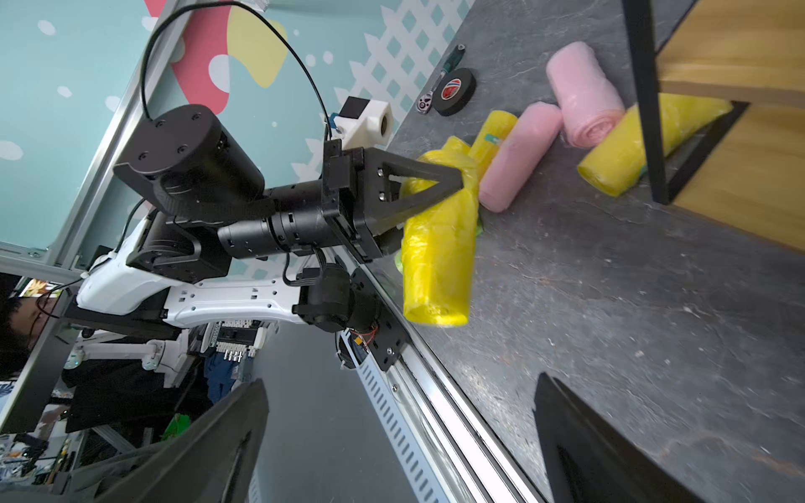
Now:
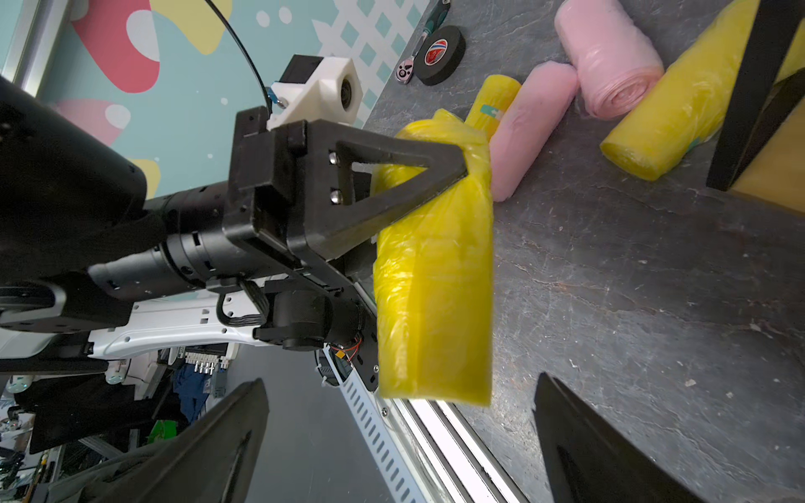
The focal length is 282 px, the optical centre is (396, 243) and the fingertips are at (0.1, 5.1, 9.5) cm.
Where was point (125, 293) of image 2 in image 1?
[236, 250]
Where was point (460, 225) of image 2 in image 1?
[457, 217]
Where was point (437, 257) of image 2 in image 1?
[442, 235]
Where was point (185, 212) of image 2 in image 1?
[283, 200]
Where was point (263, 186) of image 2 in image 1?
[344, 188]
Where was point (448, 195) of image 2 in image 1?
[450, 199]
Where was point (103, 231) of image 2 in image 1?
[243, 203]
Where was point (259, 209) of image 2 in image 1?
[340, 201]
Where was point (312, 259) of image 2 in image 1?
[364, 234]
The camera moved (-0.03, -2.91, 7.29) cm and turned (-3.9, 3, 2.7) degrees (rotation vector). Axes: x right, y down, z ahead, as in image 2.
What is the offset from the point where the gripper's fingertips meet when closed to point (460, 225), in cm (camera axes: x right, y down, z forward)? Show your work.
Match in image 1: (457, 217)
Lens distortion: small, but non-square pixels can throw off triangulation
Depth by eye ~ 12.4 cm
Right of the camera = (x - centre x) * depth / focal length = (460 - 396) * 12.4 / 282 = 2.8 cm
Down from the camera = (y - centre y) * depth / focal length = (225 - 243) * 12.4 / 282 = -0.8 cm
From the fingertips = (right, down, depth) - fingertips = (2.8, -0.8, 12.4) - (0.1, 5.1, 9.5) = (2.7, -5.9, 2.9) cm
Between the fingers? no
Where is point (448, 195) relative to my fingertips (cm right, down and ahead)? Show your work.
Match in image 1: (450, 199)
Lens distortion: small, but non-square pixels can throw off triangulation
Depth by eye ~ 13.1 cm
Right of the camera = (x - centre x) * depth / focal length = (448 - 396) * 13.1 / 282 = 2.4 cm
Down from the camera = (y - centre y) * depth / focal length = (195 - 243) * 13.1 / 282 = -2.2 cm
From the fingertips = (right, down, depth) - fingertips = (2.4, -2.2, 13.1) - (0.1, 5.1, 9.5) = (2.3, -7.3, 3.6) cm
Between the fingers? no
